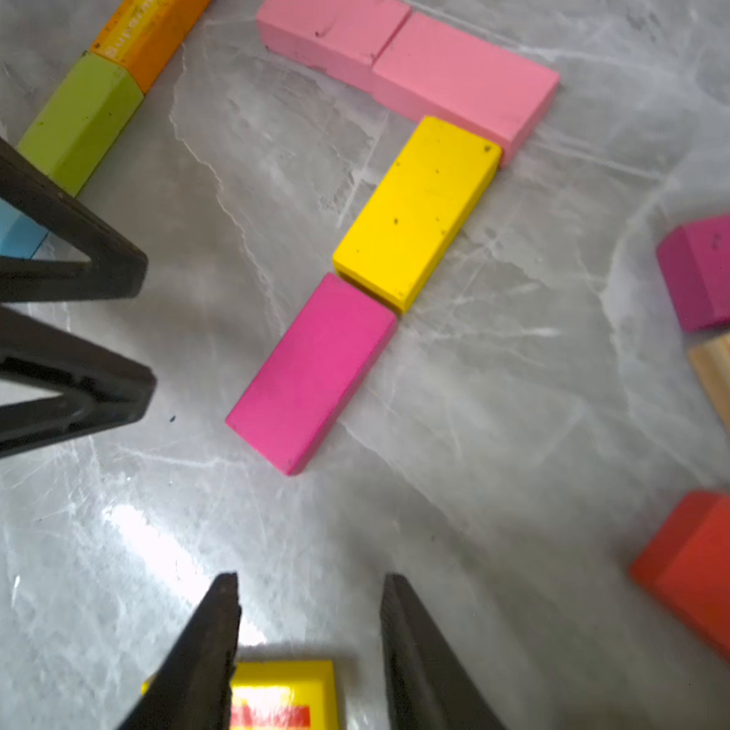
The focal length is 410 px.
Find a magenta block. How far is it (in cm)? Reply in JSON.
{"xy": [303, 386], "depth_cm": 13.4}
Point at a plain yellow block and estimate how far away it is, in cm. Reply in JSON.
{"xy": [405, 229], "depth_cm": 13.8}
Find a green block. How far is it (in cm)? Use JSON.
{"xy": [92, 104], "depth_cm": 18.3}
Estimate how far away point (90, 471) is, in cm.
16.0
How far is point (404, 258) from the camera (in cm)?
13.6
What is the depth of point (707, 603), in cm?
10.0
